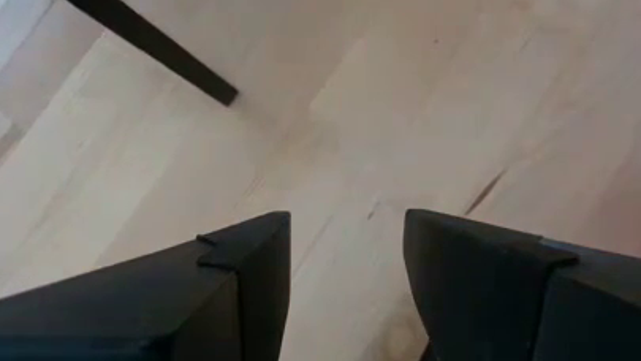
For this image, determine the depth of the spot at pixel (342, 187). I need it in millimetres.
265

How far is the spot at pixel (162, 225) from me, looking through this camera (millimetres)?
283

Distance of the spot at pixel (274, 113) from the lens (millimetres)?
281

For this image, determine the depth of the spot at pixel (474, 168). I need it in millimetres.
252

